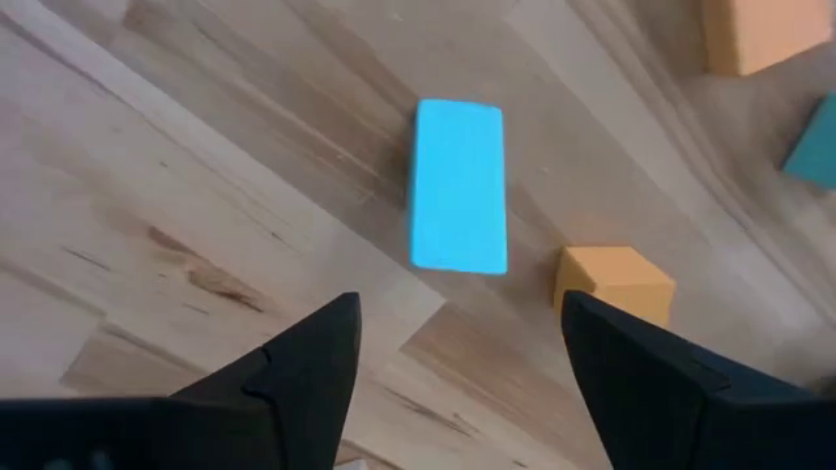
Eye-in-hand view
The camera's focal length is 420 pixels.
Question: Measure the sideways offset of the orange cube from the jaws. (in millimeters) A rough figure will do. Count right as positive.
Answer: +53

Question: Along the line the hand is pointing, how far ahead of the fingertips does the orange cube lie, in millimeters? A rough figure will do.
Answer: 32

